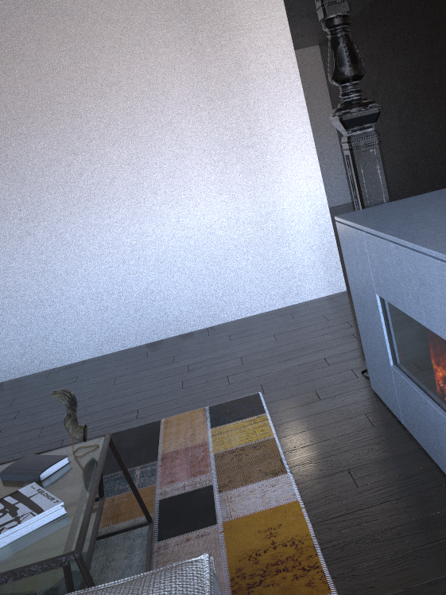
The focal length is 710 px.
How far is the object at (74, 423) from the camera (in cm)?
225.2
